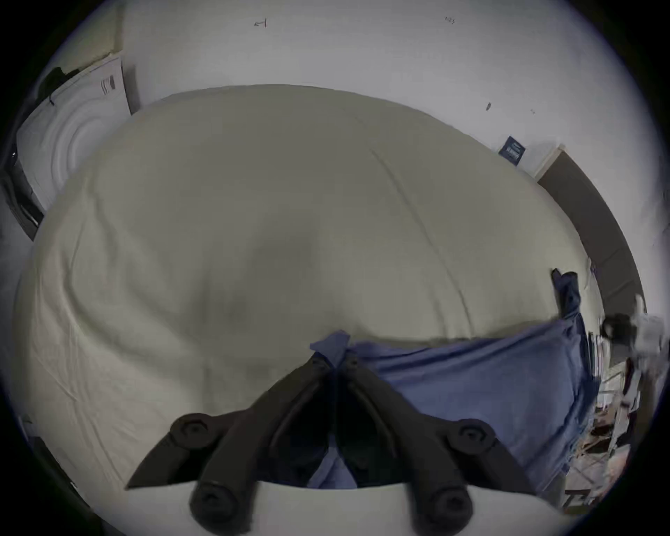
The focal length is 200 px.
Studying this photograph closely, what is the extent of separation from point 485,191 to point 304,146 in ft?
1.17

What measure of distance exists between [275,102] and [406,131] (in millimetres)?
291

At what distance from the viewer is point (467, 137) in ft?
1.90

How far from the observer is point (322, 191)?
195mm

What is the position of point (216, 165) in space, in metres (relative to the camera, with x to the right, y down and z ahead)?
(-0.139, -0.120, 0.183)

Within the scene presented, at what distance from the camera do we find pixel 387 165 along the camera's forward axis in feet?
0.80

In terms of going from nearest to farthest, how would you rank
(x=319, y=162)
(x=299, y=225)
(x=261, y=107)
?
1. (x=299, y=225)
2. (x=319, y=162)
3. (x=261, y=107)

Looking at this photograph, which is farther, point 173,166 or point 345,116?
point 345,116

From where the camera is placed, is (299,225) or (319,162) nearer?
(299,225)

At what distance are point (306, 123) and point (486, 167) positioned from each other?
1.598ft

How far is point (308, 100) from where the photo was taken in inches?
13.70

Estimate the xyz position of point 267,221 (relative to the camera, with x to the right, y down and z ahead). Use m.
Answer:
(-0.060, -0.042, 0.165)

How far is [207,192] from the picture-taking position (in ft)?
0.54

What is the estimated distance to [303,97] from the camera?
35.7 centimetres

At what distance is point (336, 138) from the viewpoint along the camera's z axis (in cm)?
25.4

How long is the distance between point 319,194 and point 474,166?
1.401 feet

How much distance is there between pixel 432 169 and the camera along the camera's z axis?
0.28 meters

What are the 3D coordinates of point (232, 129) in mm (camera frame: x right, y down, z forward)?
(-157, -213, 227)

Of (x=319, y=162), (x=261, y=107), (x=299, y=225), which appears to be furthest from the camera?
(x=261, y=107)

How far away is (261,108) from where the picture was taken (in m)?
0.28

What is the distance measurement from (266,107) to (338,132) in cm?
17.4

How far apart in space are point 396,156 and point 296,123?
6.67 inches

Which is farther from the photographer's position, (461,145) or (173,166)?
(461,145)
